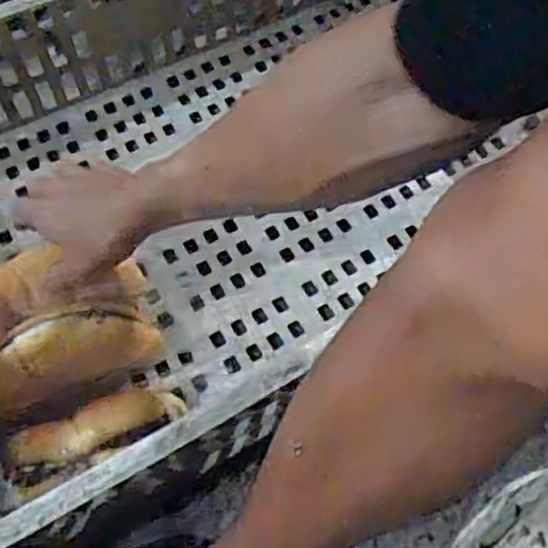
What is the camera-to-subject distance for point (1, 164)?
683 mm

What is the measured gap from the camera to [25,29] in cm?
61.0

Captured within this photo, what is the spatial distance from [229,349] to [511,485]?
293 mm

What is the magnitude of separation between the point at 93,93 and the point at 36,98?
0.187ft

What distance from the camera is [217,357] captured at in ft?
1.916

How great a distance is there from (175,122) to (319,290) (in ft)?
0.780

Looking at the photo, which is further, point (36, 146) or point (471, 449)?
point (36, 146)

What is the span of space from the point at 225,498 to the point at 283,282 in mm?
190

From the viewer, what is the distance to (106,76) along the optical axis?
0.688 meters

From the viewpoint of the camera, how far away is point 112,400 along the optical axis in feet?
1.717

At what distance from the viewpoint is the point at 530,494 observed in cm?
33.8

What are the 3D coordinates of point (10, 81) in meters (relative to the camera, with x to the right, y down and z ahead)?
(-0.253, -0.185, 0.640)

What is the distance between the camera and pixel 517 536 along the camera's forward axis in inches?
13.03

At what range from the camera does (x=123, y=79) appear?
696 mm

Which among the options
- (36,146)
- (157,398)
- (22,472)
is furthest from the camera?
(36,146)

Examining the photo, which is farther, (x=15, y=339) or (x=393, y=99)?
(x=15, y=339)

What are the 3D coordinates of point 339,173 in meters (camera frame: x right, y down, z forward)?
(0.033, -0.052, 0.343)

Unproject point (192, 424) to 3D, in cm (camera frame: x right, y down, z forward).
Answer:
(-4.9, 9.0, 42.7)

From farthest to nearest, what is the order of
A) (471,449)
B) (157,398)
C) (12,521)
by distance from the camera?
(157,398)
(12,521)
(471,449)

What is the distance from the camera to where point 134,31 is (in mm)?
669

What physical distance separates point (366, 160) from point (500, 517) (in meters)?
0.181

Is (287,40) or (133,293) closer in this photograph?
(133,293)

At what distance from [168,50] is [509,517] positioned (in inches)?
22.12
